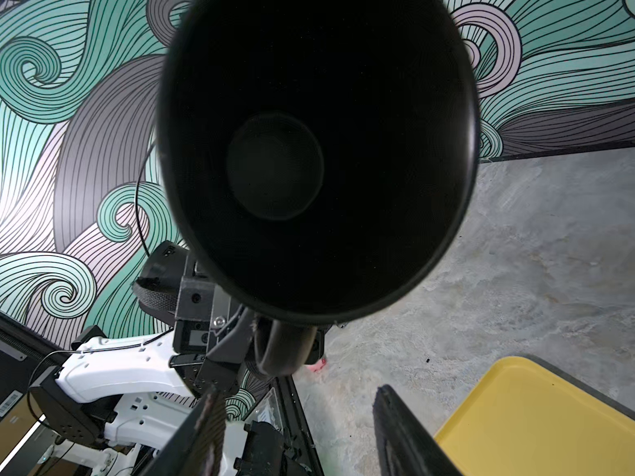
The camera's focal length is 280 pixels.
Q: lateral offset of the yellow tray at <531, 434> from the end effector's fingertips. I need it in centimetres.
26.3 cm right.

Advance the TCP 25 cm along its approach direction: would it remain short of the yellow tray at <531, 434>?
No.

